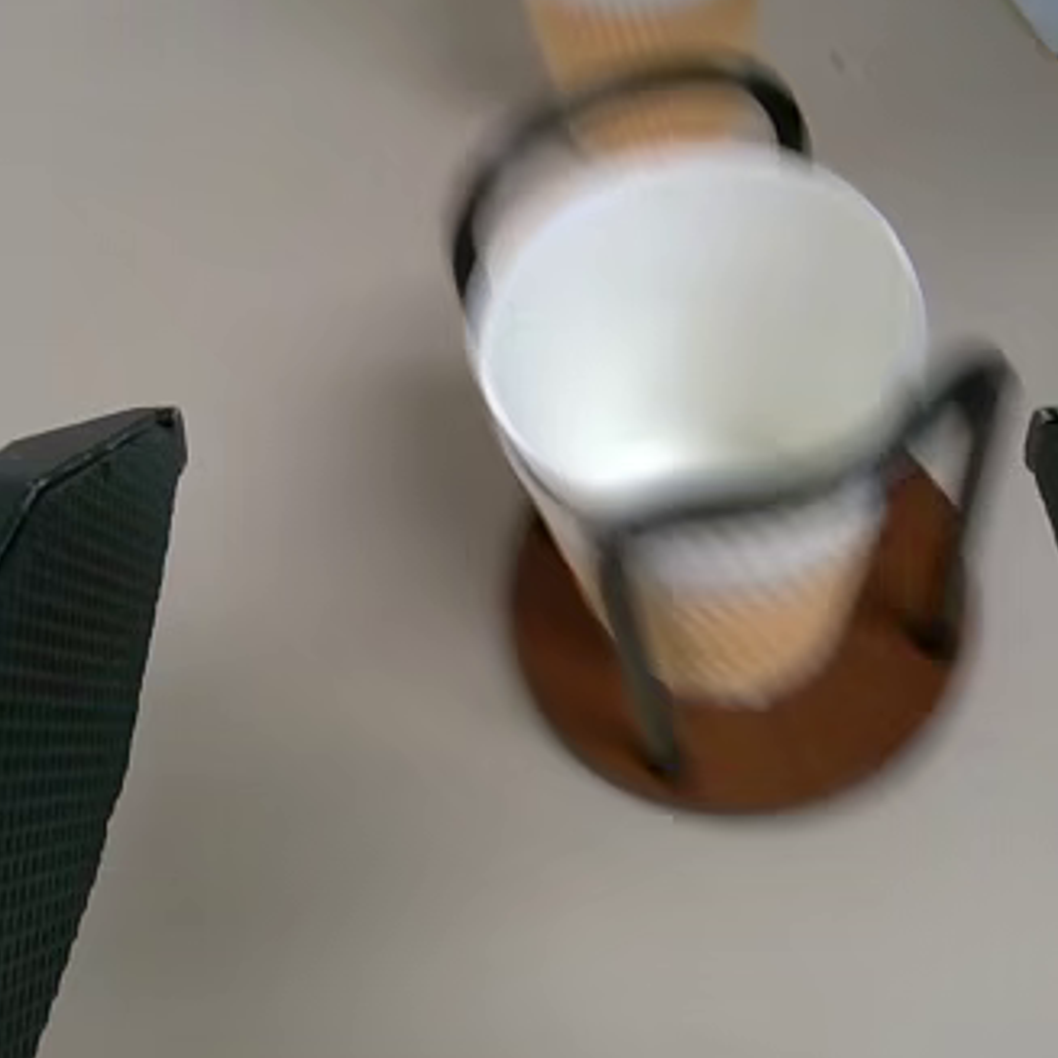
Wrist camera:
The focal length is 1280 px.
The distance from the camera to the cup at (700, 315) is 24.2 cm.
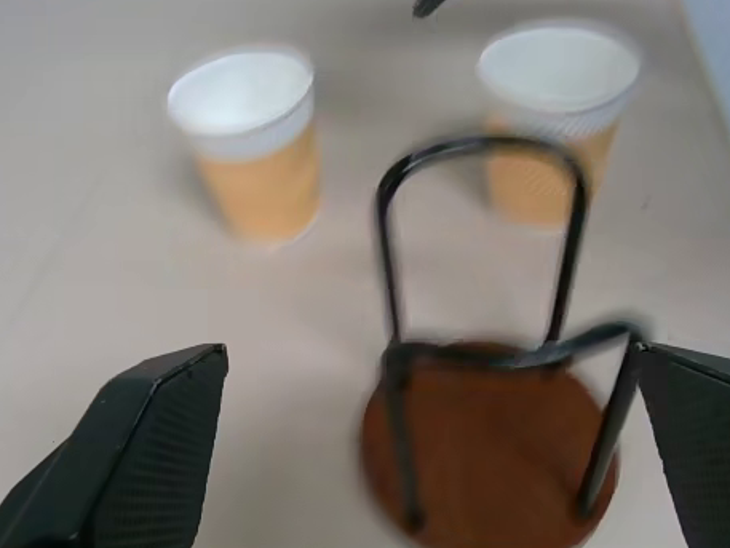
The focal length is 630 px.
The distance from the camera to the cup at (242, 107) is 32.3 cm.
